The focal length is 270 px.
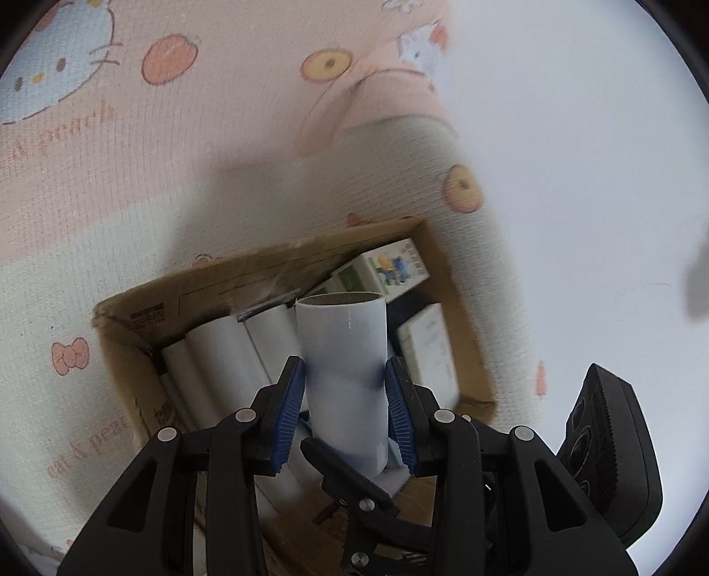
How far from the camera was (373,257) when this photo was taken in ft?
0.758

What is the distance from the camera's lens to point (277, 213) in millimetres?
379

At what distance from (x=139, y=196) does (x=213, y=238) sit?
127 mm

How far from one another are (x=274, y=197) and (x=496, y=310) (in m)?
0.338

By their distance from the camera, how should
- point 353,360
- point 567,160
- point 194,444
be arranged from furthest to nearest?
point 567,160
point 353,360
point 194,444

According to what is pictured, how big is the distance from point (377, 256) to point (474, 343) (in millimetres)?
148

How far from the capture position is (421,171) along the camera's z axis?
0.274m

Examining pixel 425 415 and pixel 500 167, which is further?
pixel 500 167

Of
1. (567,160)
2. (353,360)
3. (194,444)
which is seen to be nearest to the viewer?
(194,444)

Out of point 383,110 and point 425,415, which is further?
point 383,110

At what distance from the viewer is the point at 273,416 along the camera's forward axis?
82 millimetres

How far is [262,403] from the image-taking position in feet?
0.293

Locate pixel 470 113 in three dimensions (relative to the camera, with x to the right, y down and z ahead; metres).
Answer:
(0.178, -0.275, 0.313)

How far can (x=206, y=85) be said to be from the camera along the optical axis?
0.223m

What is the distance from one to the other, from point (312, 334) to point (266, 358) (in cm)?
13.6

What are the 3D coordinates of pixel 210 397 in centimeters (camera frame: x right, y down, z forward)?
(-12.3, 8.8, 20.3)

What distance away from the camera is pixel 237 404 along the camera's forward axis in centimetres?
20.3

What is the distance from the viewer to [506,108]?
285mm

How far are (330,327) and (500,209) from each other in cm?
32.1

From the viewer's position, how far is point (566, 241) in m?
0.304

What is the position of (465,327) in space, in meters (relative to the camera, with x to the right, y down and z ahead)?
(0.122, 0.034, 0.277)

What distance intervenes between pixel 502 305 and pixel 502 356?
0.194 ft

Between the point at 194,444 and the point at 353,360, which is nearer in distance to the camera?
the point at 194,444
